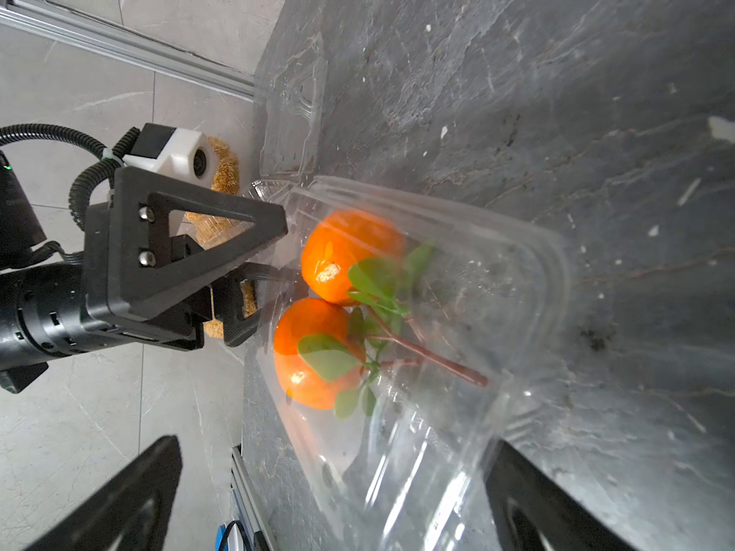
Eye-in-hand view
1. Please identify which of point (400, 45) and point (584, 403) is nearest the camera.
Pretty sure it's point (584, 403).
2. Can you see whether point (60, 434) or point (700, 357) is farther from the camera?
The more distant is point (60, 434).
3. Depth ordering question: point (500, 217) in front of point (568, 351) relative to the camera?
no
